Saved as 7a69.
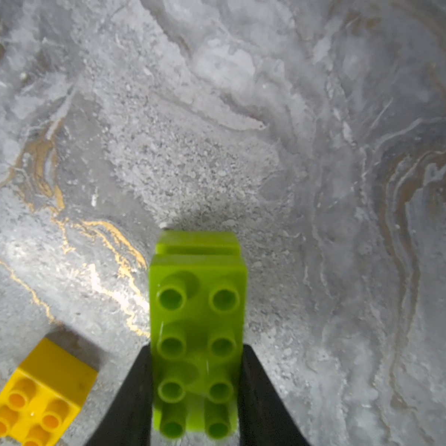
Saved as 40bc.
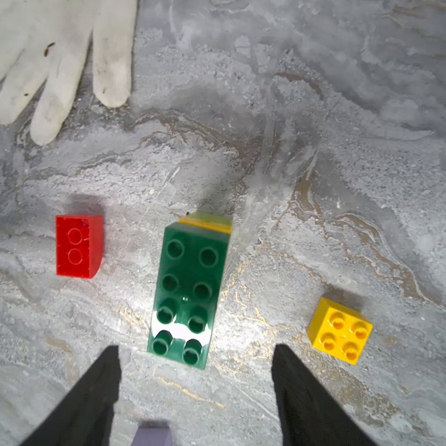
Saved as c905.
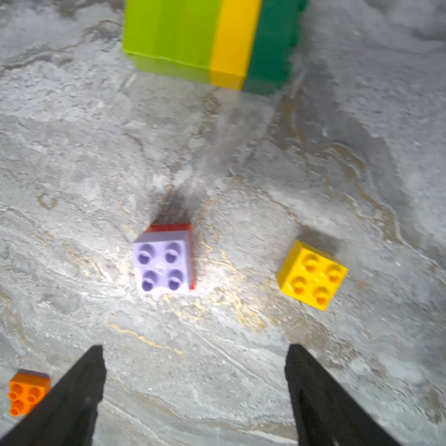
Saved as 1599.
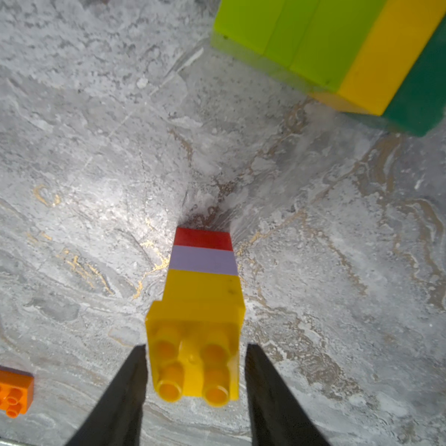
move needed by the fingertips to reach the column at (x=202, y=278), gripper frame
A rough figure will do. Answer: Right by 1 millimetre, up by 21 millimetres, forward by 20 millimetres.
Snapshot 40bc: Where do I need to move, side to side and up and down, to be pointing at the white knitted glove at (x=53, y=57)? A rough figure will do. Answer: Left by 129 millimetres, up by 108 millimetres.
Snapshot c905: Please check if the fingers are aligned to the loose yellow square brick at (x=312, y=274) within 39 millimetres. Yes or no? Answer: No.
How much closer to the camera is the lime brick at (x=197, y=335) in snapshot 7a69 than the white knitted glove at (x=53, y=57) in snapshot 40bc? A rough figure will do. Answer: 135 millimetres.
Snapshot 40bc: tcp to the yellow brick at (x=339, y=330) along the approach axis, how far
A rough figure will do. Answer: 67 millimetres.
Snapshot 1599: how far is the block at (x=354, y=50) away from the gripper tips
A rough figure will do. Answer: 116 millimetres.
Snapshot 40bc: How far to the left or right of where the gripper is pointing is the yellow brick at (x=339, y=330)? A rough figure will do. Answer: Right by 101 millimetres.
